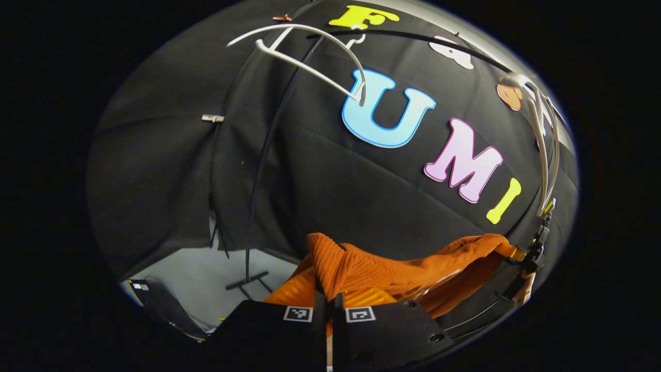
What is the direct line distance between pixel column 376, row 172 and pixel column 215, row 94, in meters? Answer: Roughly 0.826 m.
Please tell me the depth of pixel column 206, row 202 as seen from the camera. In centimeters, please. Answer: Roughly 70.8 cm.
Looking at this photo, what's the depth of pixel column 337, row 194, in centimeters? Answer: Roughly 72.1 cm.
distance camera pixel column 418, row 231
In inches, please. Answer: Roughly 26.7 in.
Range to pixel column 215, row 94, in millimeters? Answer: Roughly 485 mm.
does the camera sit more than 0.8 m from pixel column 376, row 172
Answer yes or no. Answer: No.
